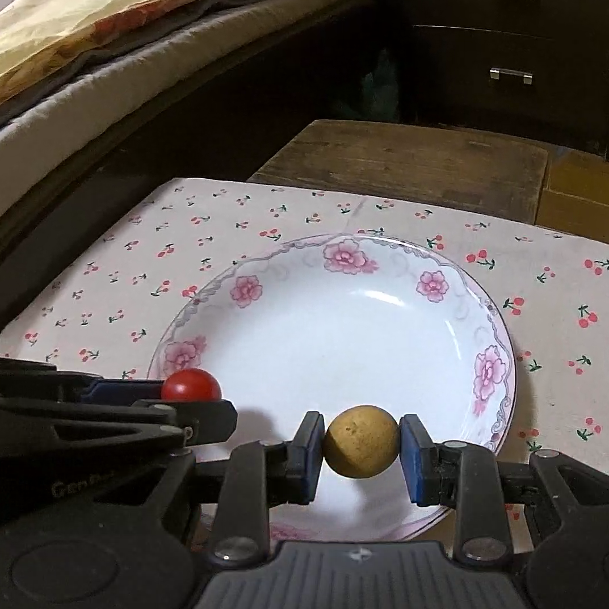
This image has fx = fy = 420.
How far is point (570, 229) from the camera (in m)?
0.680
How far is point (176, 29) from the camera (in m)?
0.380
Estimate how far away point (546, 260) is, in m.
0.263
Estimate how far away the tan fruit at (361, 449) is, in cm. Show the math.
Real size ≈ 2.5 cm
Edges: (361, 405), (361, 479)
Apparent size = 479 − 405 = 74 px
Depth = focal length × real size ÷ apparent size = 420 × 2.5 ÷ 74 = 14.2 cm
